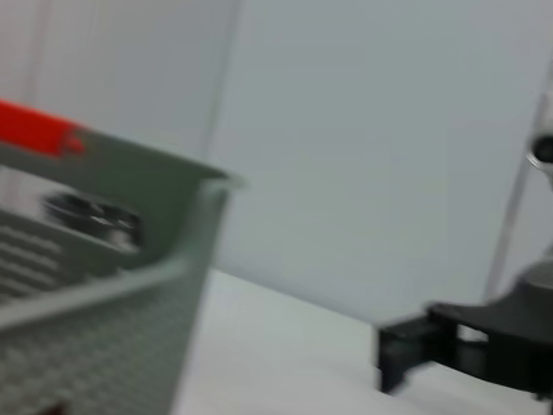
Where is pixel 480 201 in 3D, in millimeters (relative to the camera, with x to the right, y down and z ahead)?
(236, -7, 913)

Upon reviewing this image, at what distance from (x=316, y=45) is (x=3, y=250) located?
580 millimetres

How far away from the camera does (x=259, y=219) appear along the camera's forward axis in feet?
3.31

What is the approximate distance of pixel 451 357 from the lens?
0.46 m

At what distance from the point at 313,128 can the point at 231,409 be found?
0.46 metres

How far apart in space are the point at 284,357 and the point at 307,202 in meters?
0.28

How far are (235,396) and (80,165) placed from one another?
25.4 centimetres

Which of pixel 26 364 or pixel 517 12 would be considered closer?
pixel 26 364

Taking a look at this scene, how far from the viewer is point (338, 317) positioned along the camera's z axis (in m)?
0.93

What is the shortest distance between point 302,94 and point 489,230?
0.919ft

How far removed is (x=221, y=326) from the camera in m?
0.79

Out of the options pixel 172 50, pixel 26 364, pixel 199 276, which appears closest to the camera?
pixel 26 364

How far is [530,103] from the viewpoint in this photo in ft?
2.92

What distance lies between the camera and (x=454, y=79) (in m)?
0.92

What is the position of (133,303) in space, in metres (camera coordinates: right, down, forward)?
(-0.059, 0.039, 0.322)

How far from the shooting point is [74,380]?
292 mm

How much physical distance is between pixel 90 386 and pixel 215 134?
2.421 ft

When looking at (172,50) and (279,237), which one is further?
(279,237)

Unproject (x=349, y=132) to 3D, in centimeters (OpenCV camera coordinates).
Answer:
(9.0, -9.3, 96.3)

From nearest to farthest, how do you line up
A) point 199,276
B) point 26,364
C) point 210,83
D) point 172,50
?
1. point 26,364
2. point 199,276
3. point 172,50
4. point 210,83

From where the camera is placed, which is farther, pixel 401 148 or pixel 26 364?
pixel 401 148

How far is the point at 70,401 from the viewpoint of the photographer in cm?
29.4

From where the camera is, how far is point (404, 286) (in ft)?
3.11
